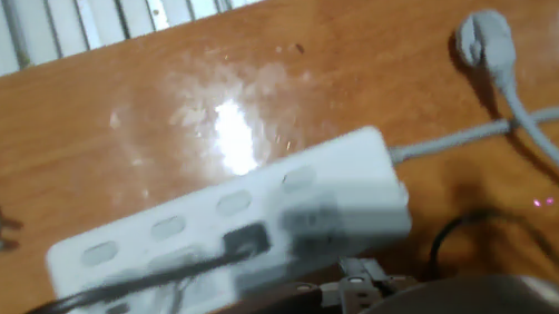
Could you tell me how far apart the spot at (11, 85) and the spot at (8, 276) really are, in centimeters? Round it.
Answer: ~13 cm
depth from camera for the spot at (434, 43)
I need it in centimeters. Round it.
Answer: ~35 cm
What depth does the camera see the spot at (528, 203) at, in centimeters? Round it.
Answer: ~35 cm
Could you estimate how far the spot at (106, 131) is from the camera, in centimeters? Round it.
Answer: ~33 cm
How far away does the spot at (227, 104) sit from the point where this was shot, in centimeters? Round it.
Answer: ~34 cm
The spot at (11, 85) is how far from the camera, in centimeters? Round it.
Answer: ~33 cm
